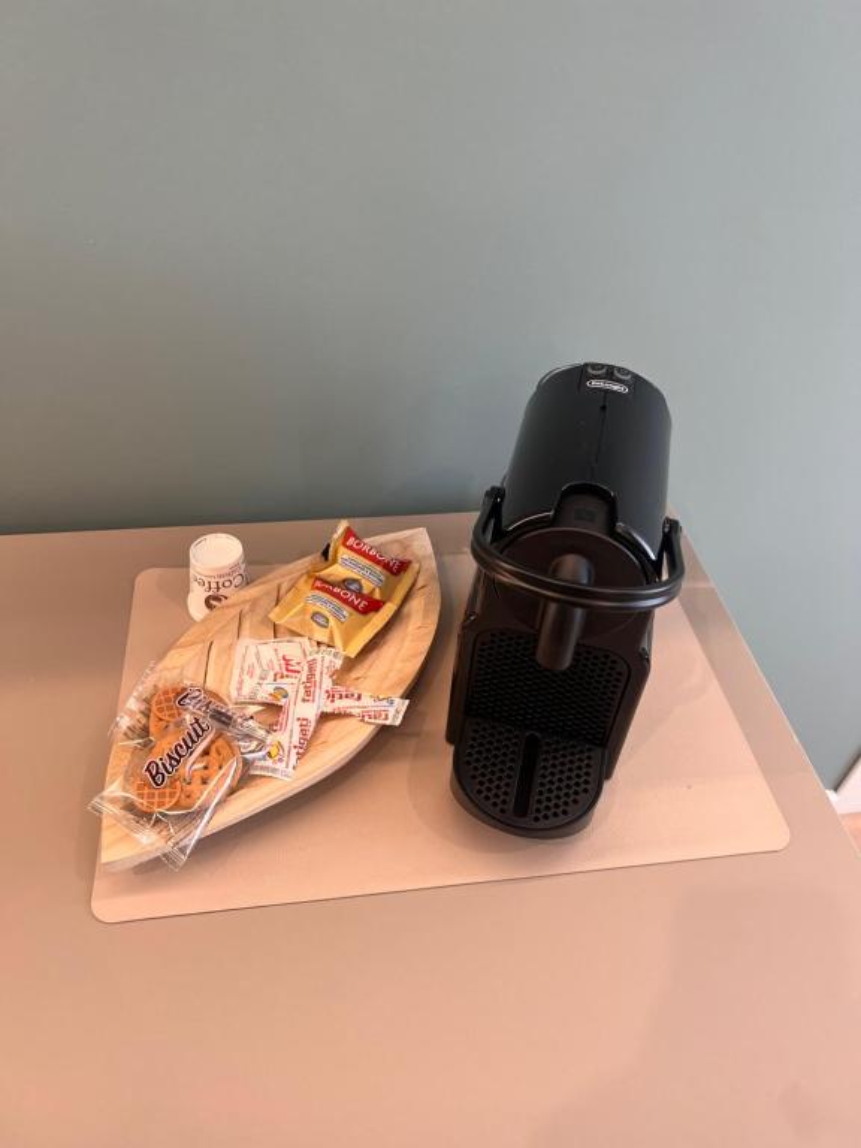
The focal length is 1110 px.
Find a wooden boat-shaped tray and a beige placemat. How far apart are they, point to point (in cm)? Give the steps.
Wooden boat-shaped tray: at (331, 730), depth ≈ 70.7 cm
Beige placemat: at (416, 798), depth ≈ 70.5 cm
Gap in the image plane ≈ 7.0 cm
Depth gap = 70.7 - 70.5 = 0.2 cm
Straight-line distance = √(gap in the image plane² + depth gap²) = √(7.0² + 0.2²) = 7.0 cm
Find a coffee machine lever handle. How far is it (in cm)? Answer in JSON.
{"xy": [577, 588], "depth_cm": 58.0}
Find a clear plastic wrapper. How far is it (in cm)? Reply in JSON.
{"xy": [178, 763], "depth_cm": 66.9}
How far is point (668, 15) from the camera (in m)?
0.703
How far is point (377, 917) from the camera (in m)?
0.652
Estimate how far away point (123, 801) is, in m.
0.670
